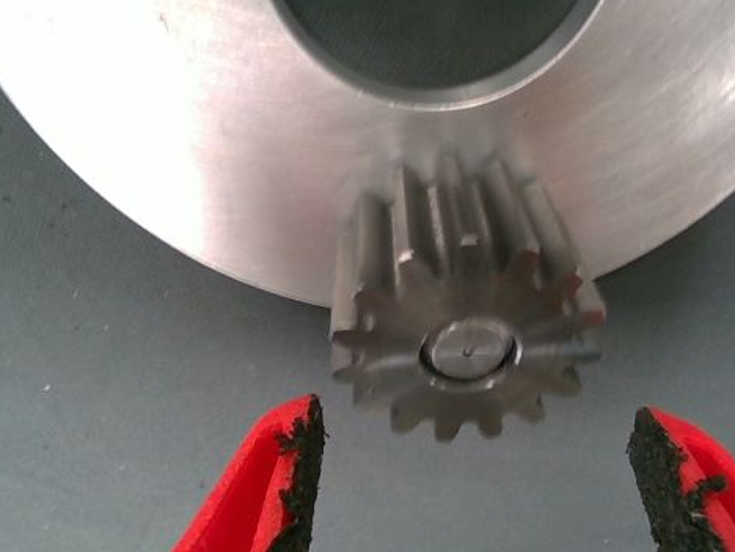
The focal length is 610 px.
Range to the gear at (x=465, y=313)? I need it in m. Roughly 0.082 metres from the viewpoint.
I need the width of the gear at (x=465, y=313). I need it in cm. I'd put it at 3.7 centimetres.
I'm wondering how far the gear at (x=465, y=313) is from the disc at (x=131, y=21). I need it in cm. It comes to 6.2 centimetres.
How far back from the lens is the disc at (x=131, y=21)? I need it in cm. Approximately 8.5 centimetres.
